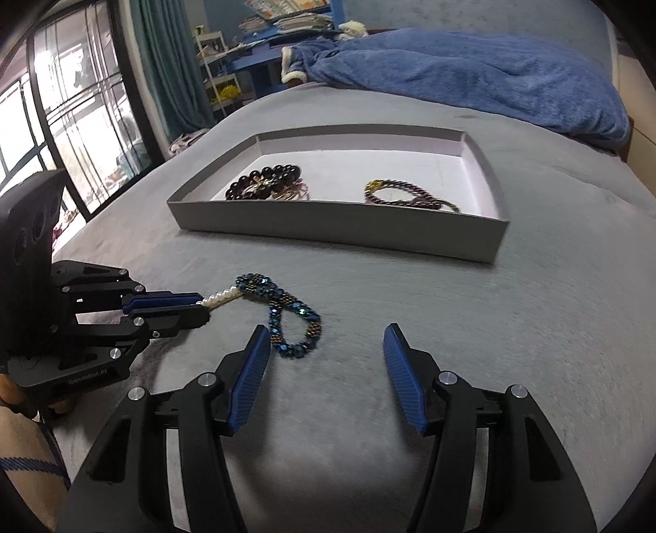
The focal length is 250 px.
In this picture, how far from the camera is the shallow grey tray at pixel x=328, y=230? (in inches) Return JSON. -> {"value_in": 7}
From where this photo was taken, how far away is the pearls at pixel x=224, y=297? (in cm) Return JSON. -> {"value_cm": 16}
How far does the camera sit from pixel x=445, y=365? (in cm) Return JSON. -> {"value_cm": 11}
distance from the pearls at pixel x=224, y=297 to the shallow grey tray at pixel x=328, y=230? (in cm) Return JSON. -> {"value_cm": 8}
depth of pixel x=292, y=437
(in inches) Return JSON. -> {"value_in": 4}
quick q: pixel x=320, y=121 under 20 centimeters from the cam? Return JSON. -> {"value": false}
